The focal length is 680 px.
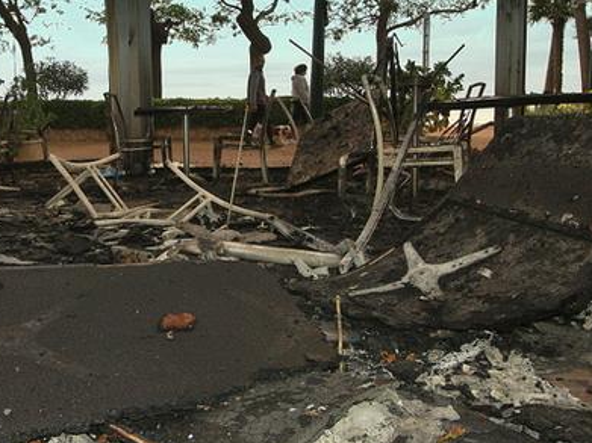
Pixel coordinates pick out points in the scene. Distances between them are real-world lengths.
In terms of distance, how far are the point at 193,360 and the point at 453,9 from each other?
2033 cm

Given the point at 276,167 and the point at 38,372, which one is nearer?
the point at 38,372

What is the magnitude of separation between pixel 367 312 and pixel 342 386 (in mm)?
865

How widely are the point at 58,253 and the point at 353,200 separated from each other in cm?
339

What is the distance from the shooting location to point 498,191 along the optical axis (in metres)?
4.14

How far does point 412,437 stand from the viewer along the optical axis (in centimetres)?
217

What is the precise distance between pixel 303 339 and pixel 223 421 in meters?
0.81

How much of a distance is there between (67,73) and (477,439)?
23079mm

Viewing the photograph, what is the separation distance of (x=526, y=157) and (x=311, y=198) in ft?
11.2

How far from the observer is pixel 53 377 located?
2515 millimetres

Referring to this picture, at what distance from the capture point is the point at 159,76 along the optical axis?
71.5 feet

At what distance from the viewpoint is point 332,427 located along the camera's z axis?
2225 millimetres

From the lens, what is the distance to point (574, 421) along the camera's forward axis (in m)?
2.37

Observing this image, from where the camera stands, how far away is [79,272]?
359 centimetres

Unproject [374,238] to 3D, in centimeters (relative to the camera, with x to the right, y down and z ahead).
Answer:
(56, 13, 530)

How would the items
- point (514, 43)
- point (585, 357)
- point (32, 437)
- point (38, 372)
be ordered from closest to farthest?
point (32, 437), point (38, 372), point (585, 357), point (514, 43)

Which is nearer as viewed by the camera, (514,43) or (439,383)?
(439,383)

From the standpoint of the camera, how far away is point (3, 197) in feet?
26.5

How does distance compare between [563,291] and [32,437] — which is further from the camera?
[563,291]

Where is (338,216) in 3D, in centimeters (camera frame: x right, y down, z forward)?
(35, -4, 636)

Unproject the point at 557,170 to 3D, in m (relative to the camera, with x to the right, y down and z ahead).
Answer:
(1.37, -0.27, 3.98)

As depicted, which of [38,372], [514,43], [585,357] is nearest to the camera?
[38,372]

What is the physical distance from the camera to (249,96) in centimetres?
1074
